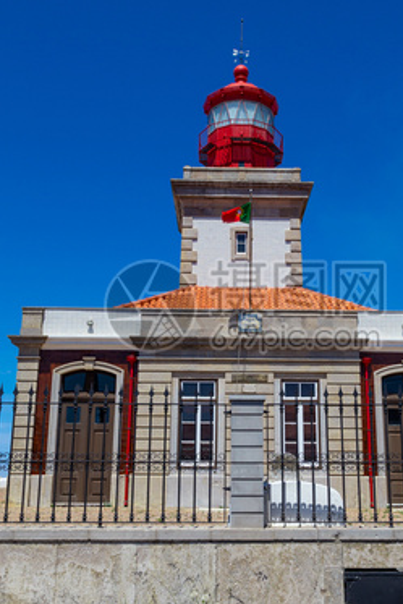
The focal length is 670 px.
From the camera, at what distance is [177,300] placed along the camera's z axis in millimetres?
19116

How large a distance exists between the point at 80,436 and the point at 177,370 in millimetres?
2989

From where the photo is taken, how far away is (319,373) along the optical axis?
1604 centimetres

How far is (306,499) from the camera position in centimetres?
1024

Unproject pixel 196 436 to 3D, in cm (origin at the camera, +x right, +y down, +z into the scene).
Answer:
(-10, 309, 1540)

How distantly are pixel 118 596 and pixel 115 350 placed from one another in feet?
32.1

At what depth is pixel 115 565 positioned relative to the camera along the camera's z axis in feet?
24.5

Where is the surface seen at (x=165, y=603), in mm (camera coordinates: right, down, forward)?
(-386, 3300, 7353)

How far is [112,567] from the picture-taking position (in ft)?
24.5

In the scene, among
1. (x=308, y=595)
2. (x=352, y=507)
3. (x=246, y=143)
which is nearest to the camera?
(x=308, y=595)

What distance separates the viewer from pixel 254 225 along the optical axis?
21.7m

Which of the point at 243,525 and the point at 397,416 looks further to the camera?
the point at 397,416

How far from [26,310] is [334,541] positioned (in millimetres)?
11621

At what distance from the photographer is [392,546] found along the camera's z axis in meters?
7.53

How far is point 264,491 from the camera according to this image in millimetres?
8009

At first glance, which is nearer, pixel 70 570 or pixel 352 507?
pixel 70 570

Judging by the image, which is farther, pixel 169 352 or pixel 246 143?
pixel 246 143

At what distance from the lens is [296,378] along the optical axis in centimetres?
1608

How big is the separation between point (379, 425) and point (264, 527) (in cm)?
921

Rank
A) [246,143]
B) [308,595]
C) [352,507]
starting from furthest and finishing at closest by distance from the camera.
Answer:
[246,143]
[352,507]
[308,595]

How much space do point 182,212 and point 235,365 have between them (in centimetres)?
740

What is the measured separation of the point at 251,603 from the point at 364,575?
51.5 inches

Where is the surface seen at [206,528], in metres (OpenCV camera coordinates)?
(0.06, 2.62, 7.72)
